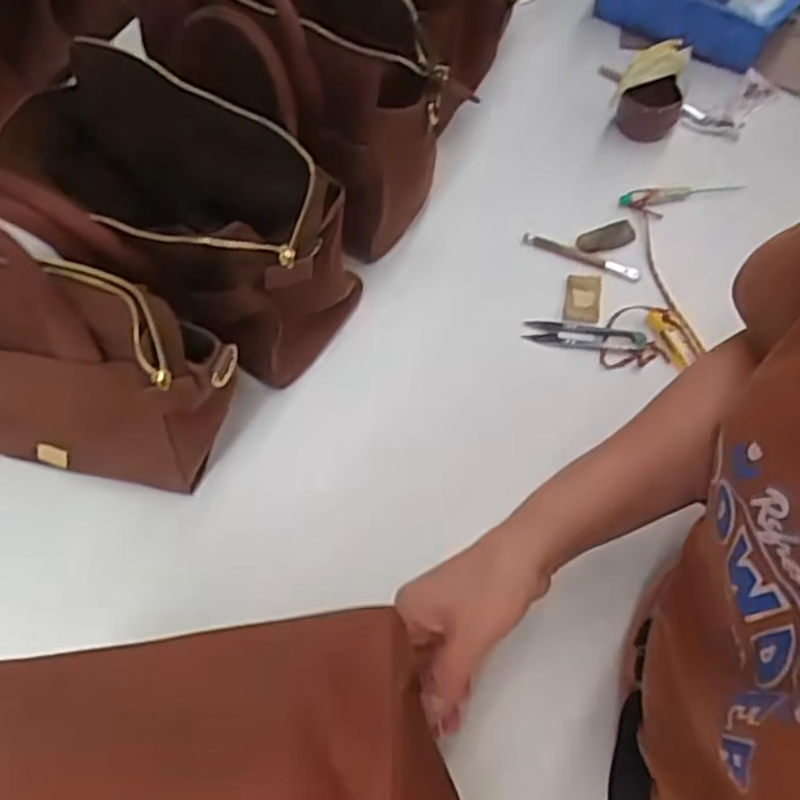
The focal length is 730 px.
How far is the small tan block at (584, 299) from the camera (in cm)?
65.7
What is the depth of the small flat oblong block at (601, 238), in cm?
67.9
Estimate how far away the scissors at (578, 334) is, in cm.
63.7
